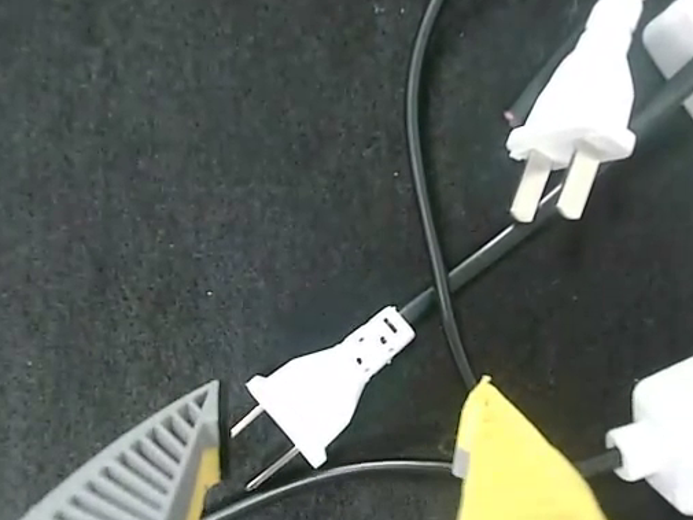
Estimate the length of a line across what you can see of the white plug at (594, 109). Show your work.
Physical span ≈ 2.0 cm
Edge pixels: (549, 81), (634, 135)
Span in pixels = √((634 - 549)² + (135 - 81)²) = 101 px
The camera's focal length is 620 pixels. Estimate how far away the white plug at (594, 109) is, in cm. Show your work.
Distance = focal length · physical span / span in pixels = 620 · 2.0 / 101 = 12.3 cm
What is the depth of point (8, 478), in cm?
15.5
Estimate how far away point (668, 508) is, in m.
0.148
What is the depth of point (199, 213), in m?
0.148
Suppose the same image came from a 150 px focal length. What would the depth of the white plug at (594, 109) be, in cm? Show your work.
Distance = focal length · physical span / span in pixels = 150 · 2.0 / 101 = 3.0 cm
